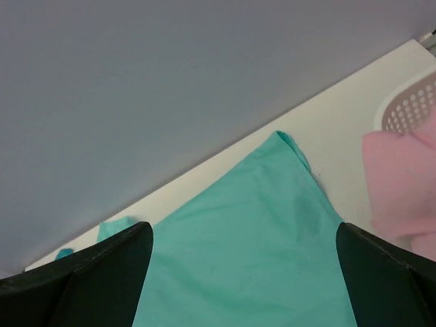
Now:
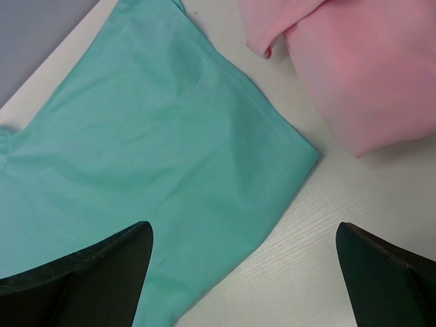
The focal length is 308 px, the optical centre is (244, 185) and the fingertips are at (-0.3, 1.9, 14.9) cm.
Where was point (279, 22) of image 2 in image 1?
[411, 227]
